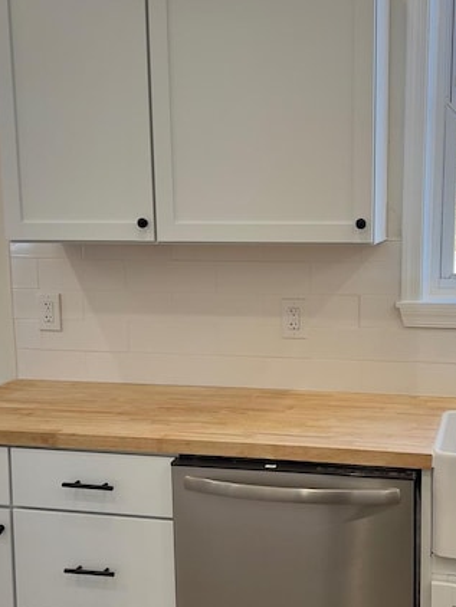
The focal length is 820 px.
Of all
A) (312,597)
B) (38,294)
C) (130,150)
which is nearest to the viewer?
(312,597)

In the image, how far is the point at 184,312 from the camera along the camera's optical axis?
2.66 metres

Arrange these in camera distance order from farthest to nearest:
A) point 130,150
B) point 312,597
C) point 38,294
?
point 38,294, point 130,150, point 312,597

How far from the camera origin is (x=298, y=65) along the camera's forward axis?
2197mm

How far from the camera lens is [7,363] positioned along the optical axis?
9.40 feet

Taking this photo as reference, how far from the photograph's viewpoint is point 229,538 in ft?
6.63

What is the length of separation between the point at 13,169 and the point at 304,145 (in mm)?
870

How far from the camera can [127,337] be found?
8.94 ft

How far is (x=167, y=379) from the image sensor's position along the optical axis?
2.70 metres

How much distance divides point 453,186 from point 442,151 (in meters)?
0.11

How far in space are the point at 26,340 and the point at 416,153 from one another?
1.42m

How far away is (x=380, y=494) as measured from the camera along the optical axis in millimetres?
1878

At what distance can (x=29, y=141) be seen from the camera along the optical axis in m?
2.44

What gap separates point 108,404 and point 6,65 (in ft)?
3.35

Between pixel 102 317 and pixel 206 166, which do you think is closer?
pixel 206 166

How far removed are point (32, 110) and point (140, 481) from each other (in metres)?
1.11

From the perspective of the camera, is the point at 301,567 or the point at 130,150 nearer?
the point at 301,567

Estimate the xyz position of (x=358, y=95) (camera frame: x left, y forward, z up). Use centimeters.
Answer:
(-35, 216, 55)

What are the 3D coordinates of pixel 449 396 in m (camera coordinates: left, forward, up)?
(-0.67, 2.42, -0.28)

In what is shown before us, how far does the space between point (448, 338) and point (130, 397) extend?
0.98 m

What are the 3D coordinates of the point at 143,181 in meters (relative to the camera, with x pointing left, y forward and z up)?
(0.24, 2.35, 0.34)

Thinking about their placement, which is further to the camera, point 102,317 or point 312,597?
point 102,317

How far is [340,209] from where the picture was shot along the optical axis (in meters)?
2.21
